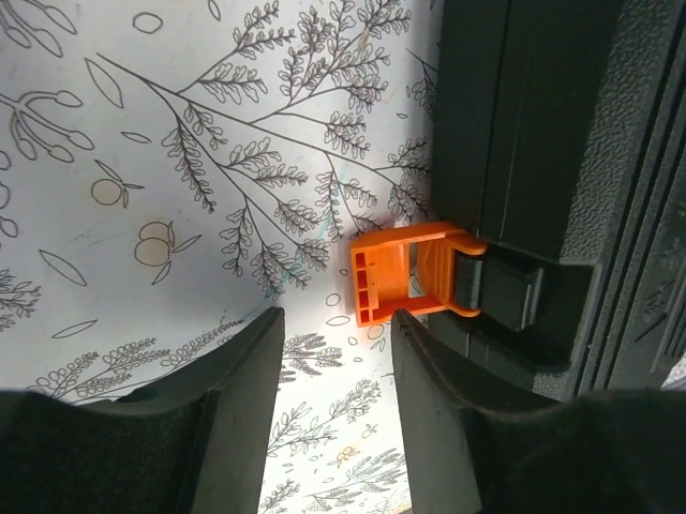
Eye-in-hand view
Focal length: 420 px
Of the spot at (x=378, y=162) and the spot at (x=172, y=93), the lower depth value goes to the spot at (x=172, y=93).
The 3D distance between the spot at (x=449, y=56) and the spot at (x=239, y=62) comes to 6.8 centimetres.
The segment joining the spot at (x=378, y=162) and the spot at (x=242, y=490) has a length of 10.8 centimetres.
